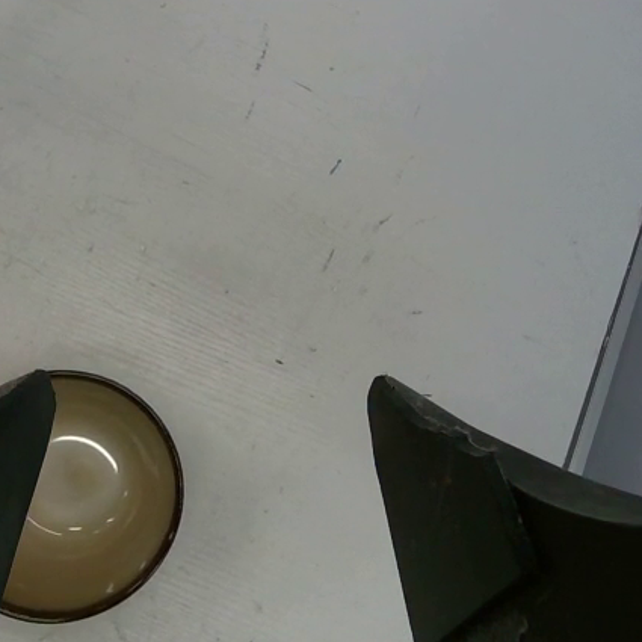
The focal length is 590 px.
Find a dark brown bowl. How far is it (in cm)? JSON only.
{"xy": [91, 497], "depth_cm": 31.6}
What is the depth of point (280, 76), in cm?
36.9
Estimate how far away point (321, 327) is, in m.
0.35
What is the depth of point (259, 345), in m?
0.35
